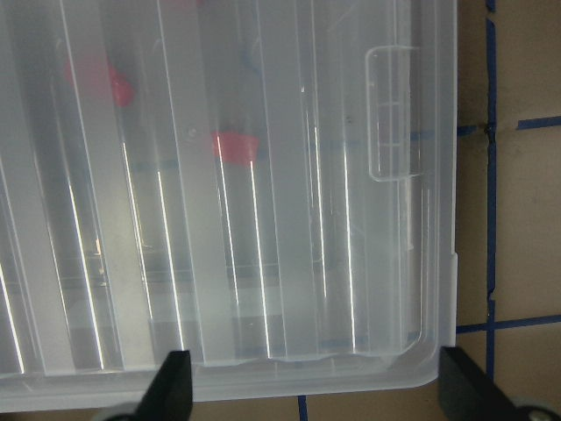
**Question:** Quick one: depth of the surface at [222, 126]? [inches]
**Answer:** 14.4 in

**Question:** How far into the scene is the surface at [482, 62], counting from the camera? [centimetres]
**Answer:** 42.6 cm

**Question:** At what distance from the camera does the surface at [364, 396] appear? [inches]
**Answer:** 19.9 in

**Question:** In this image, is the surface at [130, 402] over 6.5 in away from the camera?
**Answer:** yes

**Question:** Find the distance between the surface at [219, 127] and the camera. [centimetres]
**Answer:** 36.7 cm

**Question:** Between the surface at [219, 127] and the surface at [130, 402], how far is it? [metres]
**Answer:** 0.263 m

